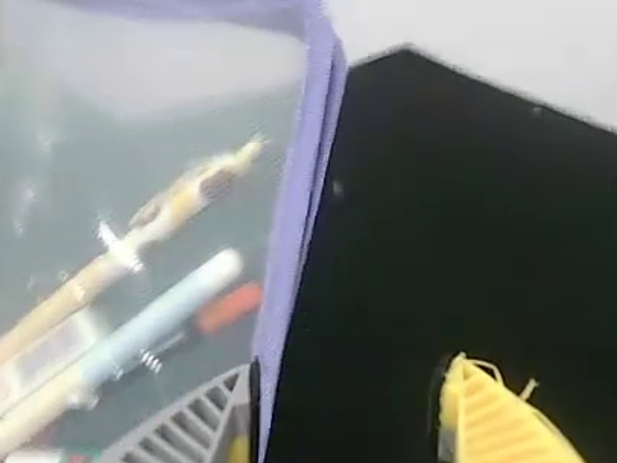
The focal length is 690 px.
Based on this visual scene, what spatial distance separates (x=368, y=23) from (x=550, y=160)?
35.9 cm

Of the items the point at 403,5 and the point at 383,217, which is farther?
the point at 403,5

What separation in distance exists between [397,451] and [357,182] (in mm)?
232

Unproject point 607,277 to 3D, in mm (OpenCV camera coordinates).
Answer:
(187, 28, 438)

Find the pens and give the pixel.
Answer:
(148, 327)

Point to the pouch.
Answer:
[160,79]

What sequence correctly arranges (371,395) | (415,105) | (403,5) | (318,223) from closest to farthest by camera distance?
(371,395) → (318,223) → (415,105) → (403,5)

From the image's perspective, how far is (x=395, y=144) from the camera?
21.95 inches

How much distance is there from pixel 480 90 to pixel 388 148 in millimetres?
171

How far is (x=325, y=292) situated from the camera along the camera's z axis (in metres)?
0.402

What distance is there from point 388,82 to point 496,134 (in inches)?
4.95

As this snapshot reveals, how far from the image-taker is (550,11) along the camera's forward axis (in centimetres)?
66.9

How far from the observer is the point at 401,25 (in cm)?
80.2

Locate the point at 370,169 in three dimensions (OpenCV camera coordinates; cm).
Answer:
(4.7, -4.7, 52.3)

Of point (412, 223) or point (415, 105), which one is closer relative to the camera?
point (412, 223)

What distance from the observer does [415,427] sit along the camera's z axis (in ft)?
1.074

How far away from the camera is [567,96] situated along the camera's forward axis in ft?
2.226

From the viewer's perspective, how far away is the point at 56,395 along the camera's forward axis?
12.25 inches

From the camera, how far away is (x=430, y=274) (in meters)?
0.424
